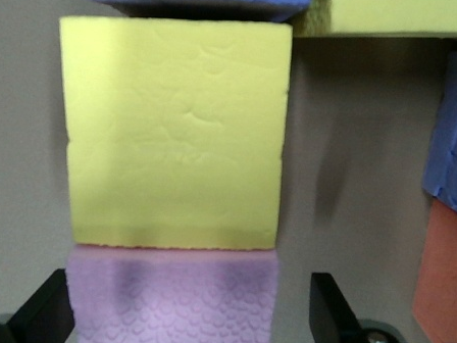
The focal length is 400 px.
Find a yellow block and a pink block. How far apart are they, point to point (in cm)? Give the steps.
Yellow block: at (176, 103), depth ≈ 10.2 cm
Pink block: at (165, 315), depth ≈ 11.1 cm
Offset in the image plane ≈ 5.9 cm
Depth offset = 11.1 - 10.2 = 0.9 cm
Distance = √(offset in the image plane² + depth offset²) = √(5.9² + 0.9²) = 6.0 cm
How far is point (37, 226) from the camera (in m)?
0.173
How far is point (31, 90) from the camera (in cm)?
15.8
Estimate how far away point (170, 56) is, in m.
0.099
